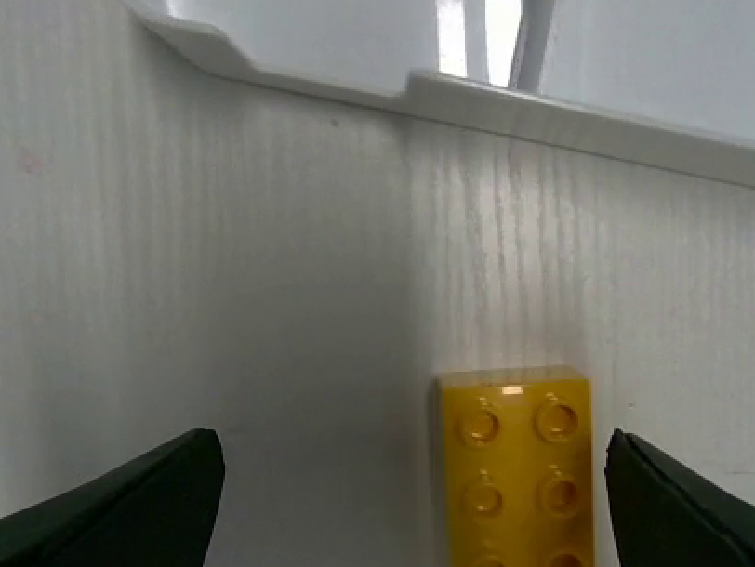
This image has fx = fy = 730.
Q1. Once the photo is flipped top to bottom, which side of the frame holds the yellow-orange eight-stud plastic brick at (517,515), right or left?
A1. right

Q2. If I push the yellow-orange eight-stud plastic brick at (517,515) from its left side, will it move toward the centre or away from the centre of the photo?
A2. away from the centre

